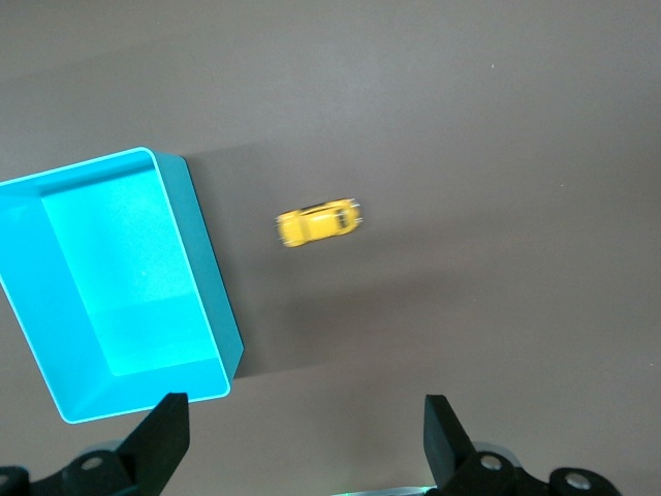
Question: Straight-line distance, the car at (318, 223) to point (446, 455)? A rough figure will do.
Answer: 42 cm

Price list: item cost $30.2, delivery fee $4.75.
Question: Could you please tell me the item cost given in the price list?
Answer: It is $30.2.

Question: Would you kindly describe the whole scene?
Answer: A small yellow toy car sits on a plain grey surface, to the right of an open, bright blue bin. Two black gripper fingers reach in from the bottom edge of the photo.

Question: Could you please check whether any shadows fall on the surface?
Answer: Yes, they do.

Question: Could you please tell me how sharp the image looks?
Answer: The image is slightly soft, with a little blur visible on the small object near the middle.

